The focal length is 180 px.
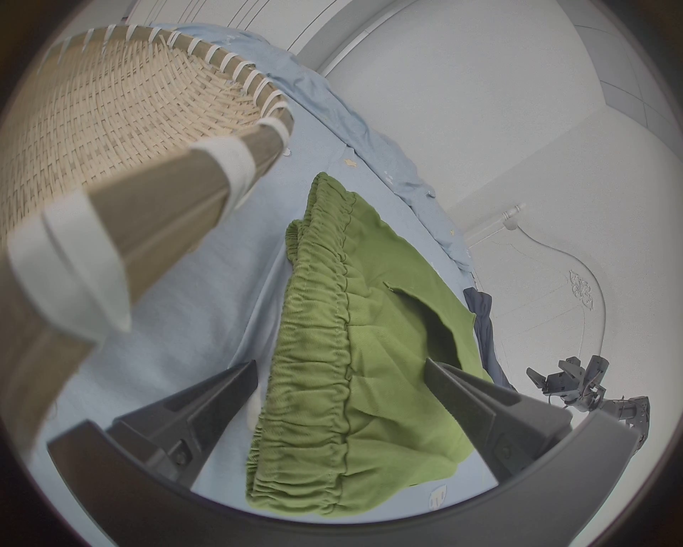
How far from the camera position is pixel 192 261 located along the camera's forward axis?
0.078 m

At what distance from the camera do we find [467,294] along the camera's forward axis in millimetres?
561

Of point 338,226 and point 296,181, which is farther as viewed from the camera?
point 296,181

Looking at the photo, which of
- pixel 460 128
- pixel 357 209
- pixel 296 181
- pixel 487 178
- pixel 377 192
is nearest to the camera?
pixel 357 209

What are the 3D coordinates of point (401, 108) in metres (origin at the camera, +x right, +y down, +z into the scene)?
(0.434, -1.184, 1.007)

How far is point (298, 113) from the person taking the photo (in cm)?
29.8

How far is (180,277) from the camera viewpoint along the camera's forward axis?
7.1 centimetres

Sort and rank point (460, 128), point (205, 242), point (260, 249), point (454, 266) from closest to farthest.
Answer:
point (205, 242), point (260, 249), point (454, 266), point (460, 128)

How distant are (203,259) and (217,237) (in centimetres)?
1.7

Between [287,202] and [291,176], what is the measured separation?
0.152ft

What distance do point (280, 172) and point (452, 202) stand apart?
1.842m

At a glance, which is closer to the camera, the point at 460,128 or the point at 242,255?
the point at 242,255

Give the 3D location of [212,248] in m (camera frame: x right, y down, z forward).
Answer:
(-0.070, -0.014, 0.088)

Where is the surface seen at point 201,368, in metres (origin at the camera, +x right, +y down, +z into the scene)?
(-0.059, 0.040, 0.061)

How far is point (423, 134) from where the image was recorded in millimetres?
1122

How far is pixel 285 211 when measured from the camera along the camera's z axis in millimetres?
143

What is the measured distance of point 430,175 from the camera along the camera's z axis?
1359 mm

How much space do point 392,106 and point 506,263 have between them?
4.265 feet

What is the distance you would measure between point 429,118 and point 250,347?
65.62 inches

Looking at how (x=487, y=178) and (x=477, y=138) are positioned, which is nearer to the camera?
(x=477, y=138)

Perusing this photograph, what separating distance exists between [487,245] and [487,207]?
0.429 metres

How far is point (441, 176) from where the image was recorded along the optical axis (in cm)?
134.5

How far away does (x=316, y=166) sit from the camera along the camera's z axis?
0.725 feet
